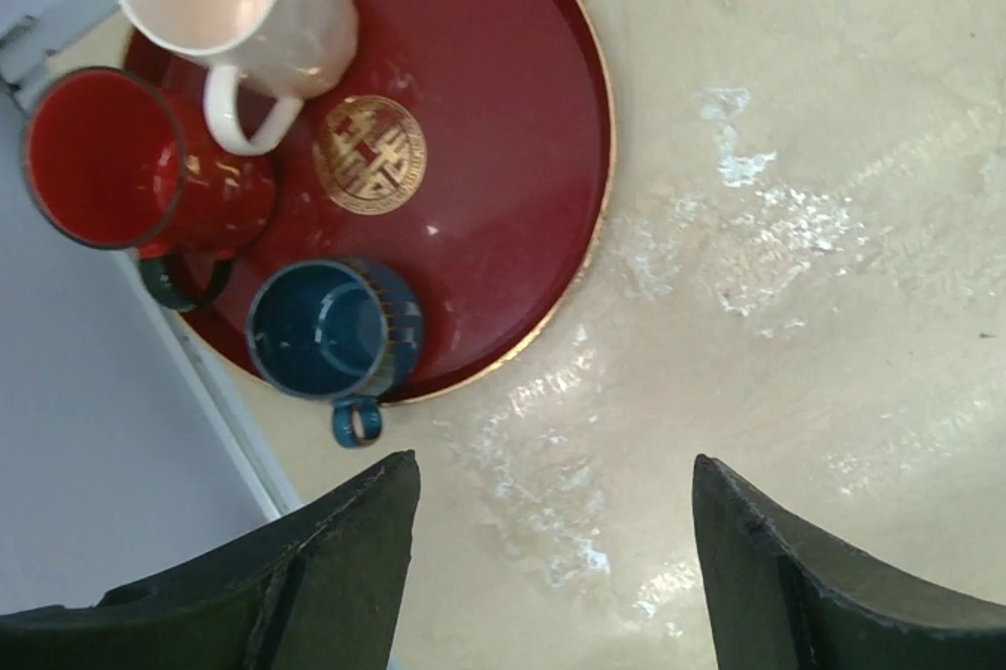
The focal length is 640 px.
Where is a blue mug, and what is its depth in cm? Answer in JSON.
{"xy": [335, 327], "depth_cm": 39.2}
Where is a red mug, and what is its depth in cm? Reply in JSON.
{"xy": [142, 187], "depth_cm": 36.6}
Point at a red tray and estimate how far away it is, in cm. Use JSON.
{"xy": [479, 217], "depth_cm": 38.2}
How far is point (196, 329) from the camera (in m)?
0.385
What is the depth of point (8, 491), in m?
0.322
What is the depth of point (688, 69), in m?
0.365
